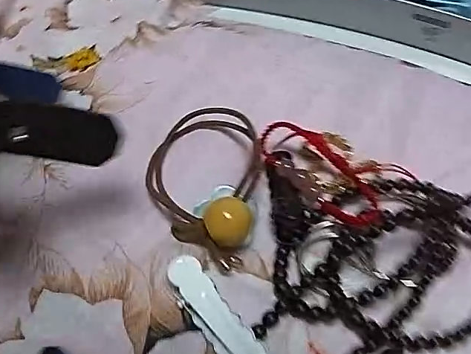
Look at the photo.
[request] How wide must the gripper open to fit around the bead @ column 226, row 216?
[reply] 1.7 cm.
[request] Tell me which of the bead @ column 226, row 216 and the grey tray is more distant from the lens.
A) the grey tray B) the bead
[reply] A)
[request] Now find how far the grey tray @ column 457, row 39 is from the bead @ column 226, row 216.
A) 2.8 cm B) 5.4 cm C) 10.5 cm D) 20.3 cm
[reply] D)
